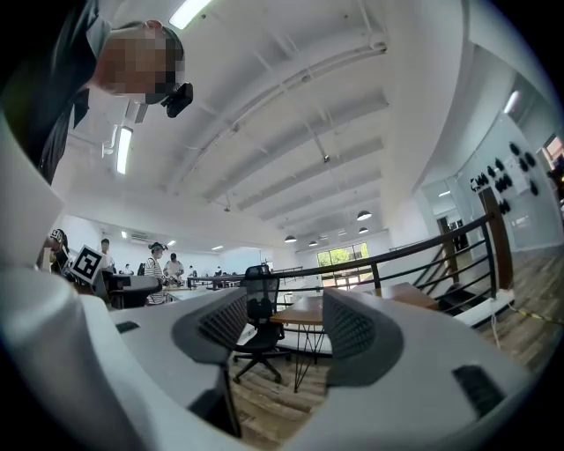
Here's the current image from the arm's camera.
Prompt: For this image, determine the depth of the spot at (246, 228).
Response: 5.783 meters.

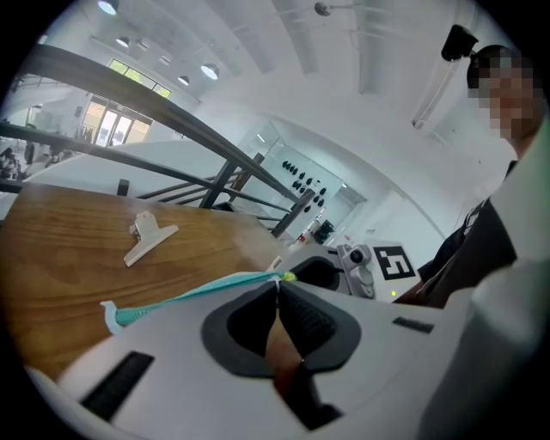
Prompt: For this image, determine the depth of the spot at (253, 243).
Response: 0.576 meters.

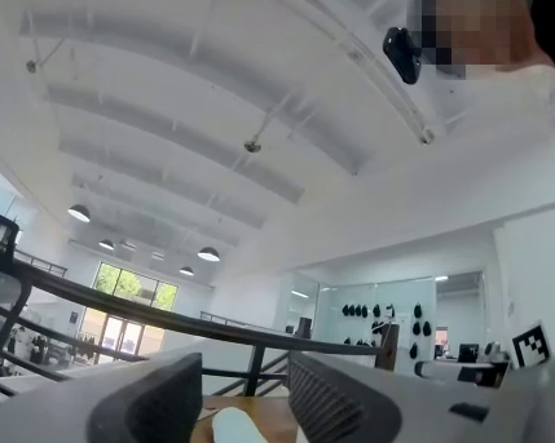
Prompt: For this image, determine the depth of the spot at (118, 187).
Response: 4.260 meters.

